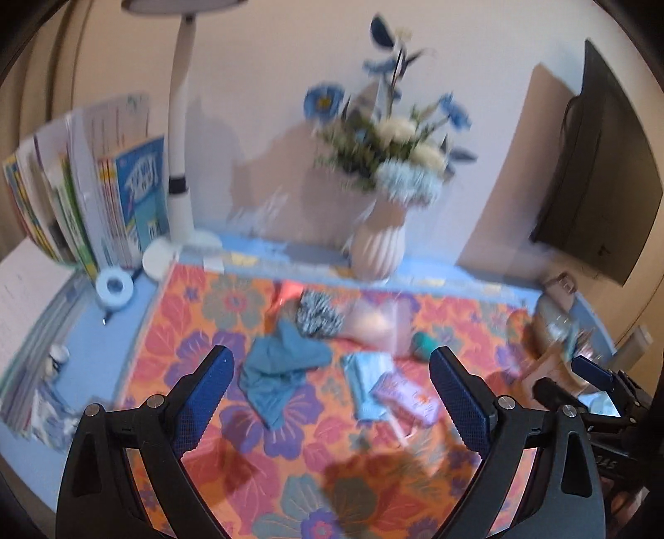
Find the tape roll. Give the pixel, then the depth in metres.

(114,286), 0.29 m

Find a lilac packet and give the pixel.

(411,400)

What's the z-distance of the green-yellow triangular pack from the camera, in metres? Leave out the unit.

Green-yellow triangular pack not found

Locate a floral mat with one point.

(199,332)

